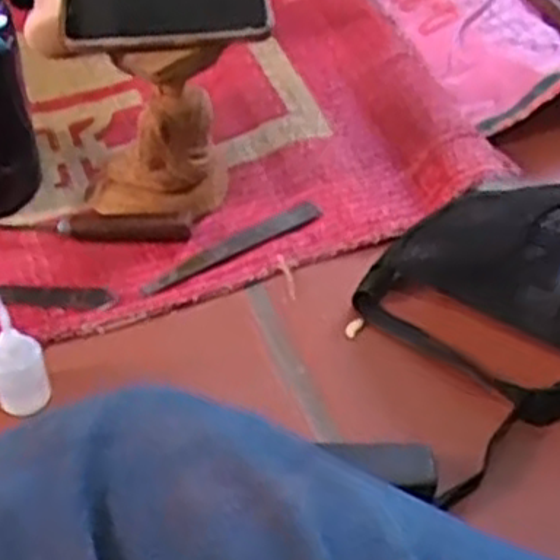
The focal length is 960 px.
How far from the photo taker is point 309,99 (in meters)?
0.895

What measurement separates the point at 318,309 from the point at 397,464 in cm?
16.2

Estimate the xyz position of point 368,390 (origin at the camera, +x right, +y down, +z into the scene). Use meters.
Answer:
(0.064, 0.080, 0.700)

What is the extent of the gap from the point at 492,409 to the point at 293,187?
261mm

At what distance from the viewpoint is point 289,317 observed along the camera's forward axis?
2.421ft

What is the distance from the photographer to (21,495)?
1.233 ft

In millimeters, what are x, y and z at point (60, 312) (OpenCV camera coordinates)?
(-166, 25, 723)

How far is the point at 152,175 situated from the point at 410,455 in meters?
0.304

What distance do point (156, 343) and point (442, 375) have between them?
0.692 ft

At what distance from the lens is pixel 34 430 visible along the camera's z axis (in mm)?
411

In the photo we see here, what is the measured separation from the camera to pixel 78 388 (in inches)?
26.53

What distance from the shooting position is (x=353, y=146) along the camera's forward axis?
86.1 cm

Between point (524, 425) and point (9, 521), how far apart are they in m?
0.411

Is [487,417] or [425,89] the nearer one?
[487,417]

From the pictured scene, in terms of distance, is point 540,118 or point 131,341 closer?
point 131,341

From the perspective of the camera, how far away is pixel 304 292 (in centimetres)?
75.3

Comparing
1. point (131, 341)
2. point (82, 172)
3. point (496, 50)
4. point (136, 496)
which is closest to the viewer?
point (136, 496)

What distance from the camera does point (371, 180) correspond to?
2.751 ft

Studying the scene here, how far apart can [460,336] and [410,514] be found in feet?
1.139

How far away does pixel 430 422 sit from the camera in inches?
26.64

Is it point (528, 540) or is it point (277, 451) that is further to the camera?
point (528, 540)

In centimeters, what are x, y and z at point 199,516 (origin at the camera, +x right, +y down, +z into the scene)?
(-3.1, 9.1, 36.8)

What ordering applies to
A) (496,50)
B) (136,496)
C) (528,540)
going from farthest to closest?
(496,50), (528,540), (136,496)
